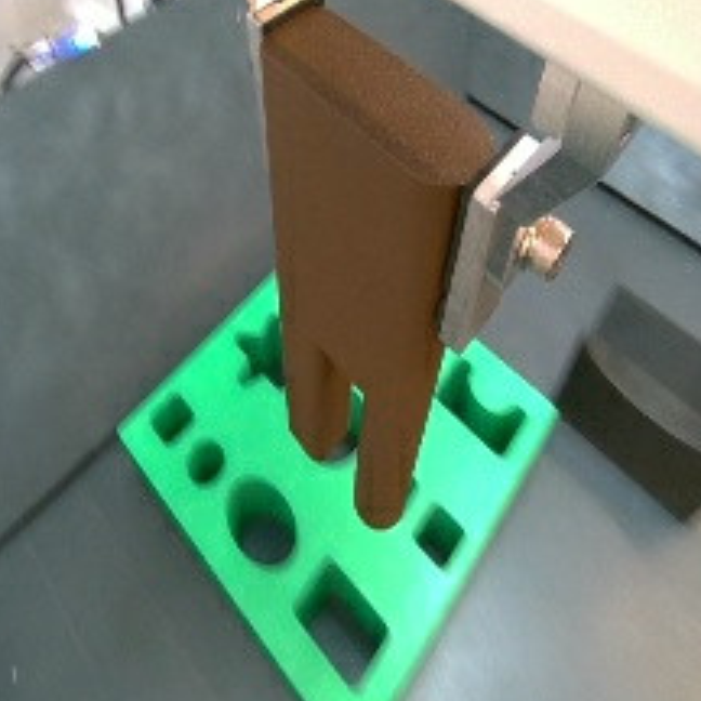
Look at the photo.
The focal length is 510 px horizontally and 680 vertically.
Point (572, 326) and point (572, 485) differ in depth, and the closer of them is point (572, 485).
The photo places point (462, 546) at a depth of 33.1 centimeters.
In this image, the depth of point (76, 485) is roughly 39.9 centimeters.
